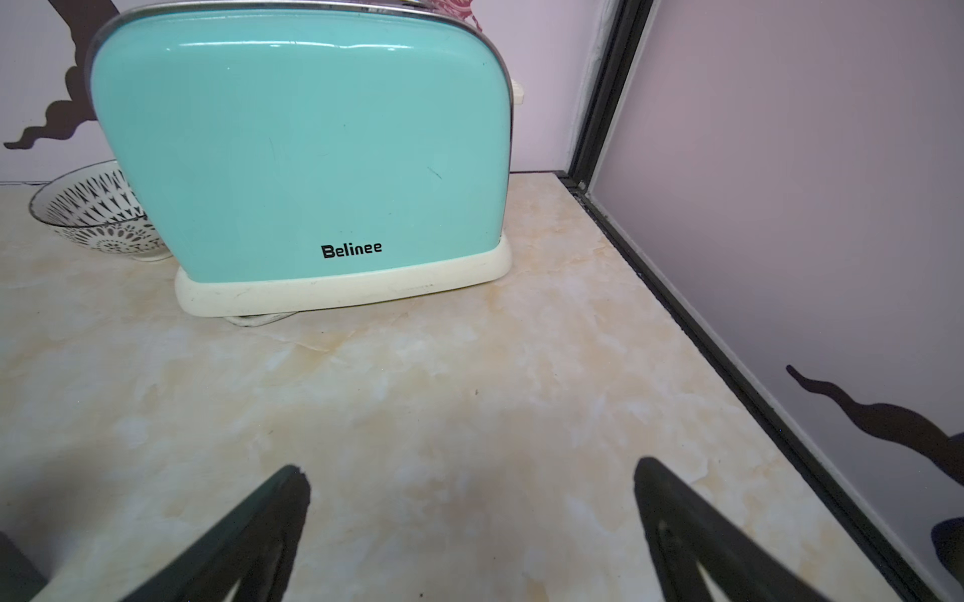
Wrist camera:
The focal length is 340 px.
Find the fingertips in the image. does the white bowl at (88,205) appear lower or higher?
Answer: higher
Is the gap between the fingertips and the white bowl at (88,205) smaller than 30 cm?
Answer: no
